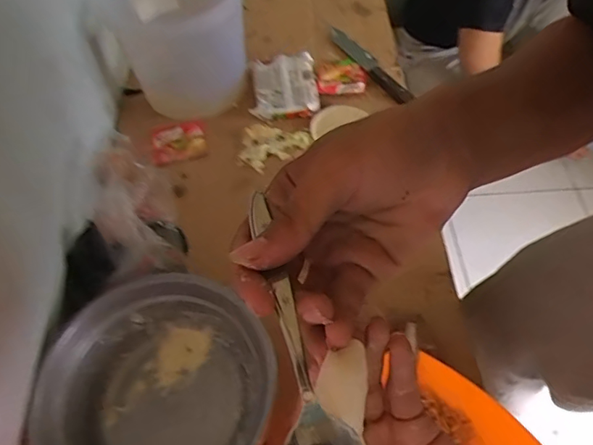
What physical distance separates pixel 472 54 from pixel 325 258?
1174 mm

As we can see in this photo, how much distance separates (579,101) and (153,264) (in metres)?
0.497

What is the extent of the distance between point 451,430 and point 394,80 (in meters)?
0.550

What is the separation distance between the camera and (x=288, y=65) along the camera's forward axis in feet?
2.673

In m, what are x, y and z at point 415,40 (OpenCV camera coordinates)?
(0.371, -0.565, 1.546)

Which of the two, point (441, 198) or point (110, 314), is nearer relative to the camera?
point (441, 198)

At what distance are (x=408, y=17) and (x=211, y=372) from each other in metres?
1.285

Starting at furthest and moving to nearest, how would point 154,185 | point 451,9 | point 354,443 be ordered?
point 451,9
point 154,185
point 354,443

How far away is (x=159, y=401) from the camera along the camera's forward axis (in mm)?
562

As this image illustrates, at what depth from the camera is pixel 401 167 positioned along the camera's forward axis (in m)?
0.229

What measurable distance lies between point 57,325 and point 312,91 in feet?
1.591

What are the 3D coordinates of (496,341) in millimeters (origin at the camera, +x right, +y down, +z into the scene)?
(268, 159, 665)

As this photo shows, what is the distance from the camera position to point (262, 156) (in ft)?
2.438

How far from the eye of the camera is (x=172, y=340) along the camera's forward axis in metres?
0.601

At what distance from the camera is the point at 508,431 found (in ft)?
1.499

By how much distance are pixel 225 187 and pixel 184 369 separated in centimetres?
28.1

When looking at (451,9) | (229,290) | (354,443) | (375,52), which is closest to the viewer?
(354,443)

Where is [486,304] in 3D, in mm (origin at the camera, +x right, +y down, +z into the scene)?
(257, 110, 672)

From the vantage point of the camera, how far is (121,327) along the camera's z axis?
1.899 ft

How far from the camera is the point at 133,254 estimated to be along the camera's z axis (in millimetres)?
634

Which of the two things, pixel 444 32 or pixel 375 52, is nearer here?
pixel 375 52

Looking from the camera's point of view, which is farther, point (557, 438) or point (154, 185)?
point (557, 438)

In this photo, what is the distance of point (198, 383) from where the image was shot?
56.9cm
